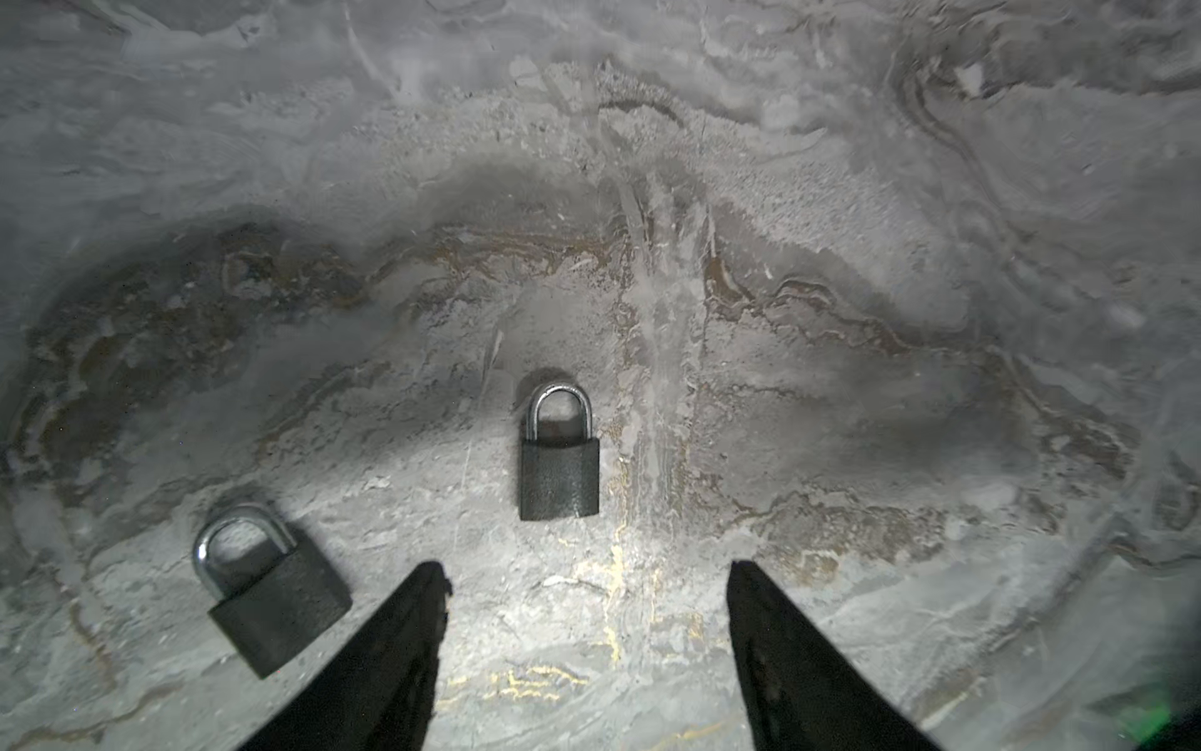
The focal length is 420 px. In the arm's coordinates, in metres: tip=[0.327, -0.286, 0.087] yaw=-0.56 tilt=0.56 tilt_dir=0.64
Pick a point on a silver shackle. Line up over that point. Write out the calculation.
Silver shackle: at (252, 514)
Where the gripper would land: (546, 504)
Offset right in the image ≈ -0.099 m
Offset up in the image ≈ 0.003 m
Image right, in the arm's axes = (cos(yaw), sin(yaw)) = (cos(-0.56), sin(-0.56)) = (0.847, -0.531)
Image up, in the arm's axes = (-sin(yaw), cos(yaw)) = (0.531, 0.847)
Move = offset right · image right + offset up · image up = -0.099 · (0.847, -0.531) + 0.003 · (0.531, 0.847) = (-0.082, 0.055) m
New position = tip + move = (0.327, -0.286) + (-0.082, 0.055) = (0.245, -0.231) m
Distance to move = √((-0.082)² + 0.055²) = 0.099 m
Lined up to begin with (within 0.02 m)? 0.099 ≥ 0.02, so no
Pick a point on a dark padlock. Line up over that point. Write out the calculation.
Dark padlock: at (560, 467)
Where the gripper would land: (546, 504)
Offset right in the image ≈ 0.005 m
Offset up in the image ≈ 0.013 m
Image right, in the arm's axes = (cos(yaw), sin(yaw)) = (cos(-0.56), sin(-0.56)) = (0.847, -0.531)
Image up, in the arm's axes = (-sin(yaw), cos(yaw)) = (0.531, 0.847)
Move = offset right · image right + offset up · image up = 0.005 · (0.847, -0.531) + 0.013 · (0.531, 0.847) = (0.011, 0.008) m
New position = tip + move = (0.327, -0.286) + (0.011, 0.008) = (0.338, -0.278) m
Distance to move = √(0.011² + 0.008²) = 0.014 m
Lined up to begin with (within 0.02 m)? 0.014 < 0.02, so yes
